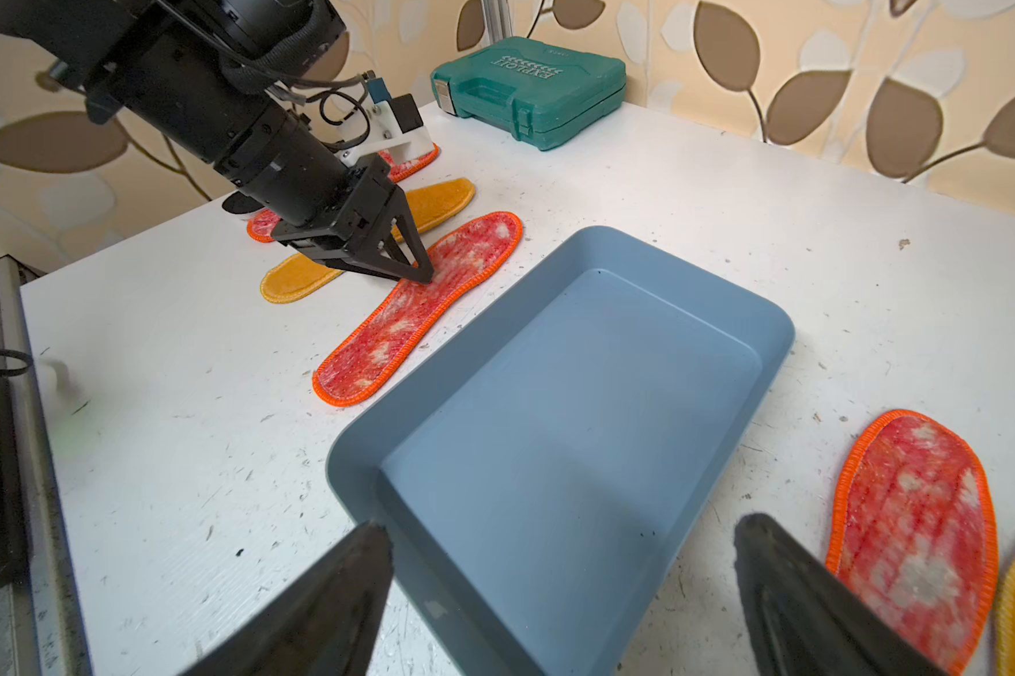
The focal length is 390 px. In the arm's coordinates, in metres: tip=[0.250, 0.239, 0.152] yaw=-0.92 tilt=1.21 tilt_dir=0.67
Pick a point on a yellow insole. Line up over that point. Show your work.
Yellow insole: pixel (300, 276)
Spot straight below the gripper: (575, 629)
Gap right in the image ≈ -0.272 m
Gap up in the image ≈ 0.270 m
Image right, in the arm's axes = (cos(yaw), sin(yaw)) = (cos(-0.92), sin(-0.92)) = (0.606, -0.796)
Image up, in the arm's axes = (-sin(yaw), cos(yaw)) = (0.796, 0.606)
Move = gap right * image right + gap up * image up = -0.272 * (0.606, -0.796) + 0.270 * (0.796, 0.606) = (0.050, 0.380) m
New position = tip + move = (0.250, 0.239) + (0.050, 0.380) = (0.300, 0.619) m
Length of the move = sqrt(0.050^2 + 0.380^2) = 0.383 m
Lined up before the move (within 0.02 m)? 0.383 >= 0.02, so no
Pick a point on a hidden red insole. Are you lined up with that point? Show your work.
Hidden red insole: pixel (468, 254)
Spot straight below the gripper: (575, 629)
Gap right in the image ≈ -0.100 m
Gap up in the image ≈ 0.287 m
Image right, in the arm's axes = (cos(yaw), sin(yaw)) = (cos(-0.92), sin(-0.92)) = (0.606, -0.796)
Image up, in the arm's axes = (-sin(yaw), cos(yaw)) = (0.796, 0.606)
Move = gap right * image right + gap up * image up = -0.100 * (0.606, -0.796) + 0.287 * (0.796, 0.606) = (0.168, 0.254) m
New position = tip + move = (0.250, 0.239) + (0.168, 0.254) = (0.418, 0.493) m
Length of the move = sqrt(0.168^2 + 0.254^2) = 0.305 m
Lined up (within 0.02 m)? 0.305 >= 0.02, so no
